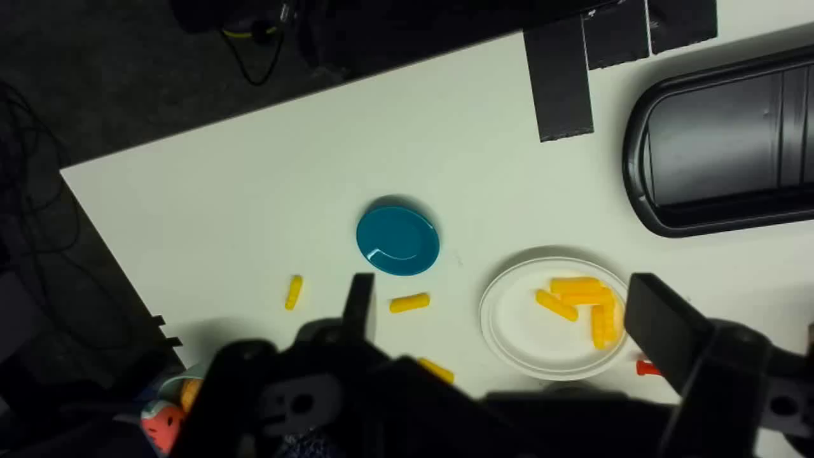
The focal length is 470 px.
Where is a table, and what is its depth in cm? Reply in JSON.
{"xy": [210, 191], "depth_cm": 58.1}
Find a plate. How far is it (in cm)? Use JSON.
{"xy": [525, 337], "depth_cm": 58.1}
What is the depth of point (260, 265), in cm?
61.9
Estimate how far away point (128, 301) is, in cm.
200.7
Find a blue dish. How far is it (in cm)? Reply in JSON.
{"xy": [397, 238], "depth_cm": 55.0}
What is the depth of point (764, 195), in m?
0.437
